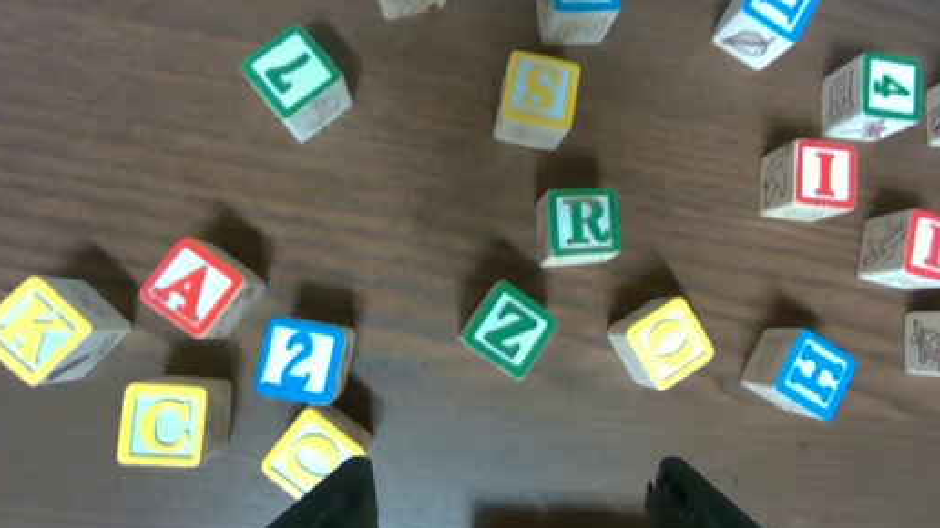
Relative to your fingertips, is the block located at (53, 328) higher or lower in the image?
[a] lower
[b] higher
[b]
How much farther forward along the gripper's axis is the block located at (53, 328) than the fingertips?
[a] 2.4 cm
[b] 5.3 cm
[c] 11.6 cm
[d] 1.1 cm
[c]
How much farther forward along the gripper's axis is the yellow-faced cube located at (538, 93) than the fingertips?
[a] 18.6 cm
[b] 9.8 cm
[a]
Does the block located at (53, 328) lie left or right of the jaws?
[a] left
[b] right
[a]
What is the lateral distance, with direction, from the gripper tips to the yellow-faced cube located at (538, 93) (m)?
right 0.013 m
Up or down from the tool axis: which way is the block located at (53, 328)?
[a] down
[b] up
[a]
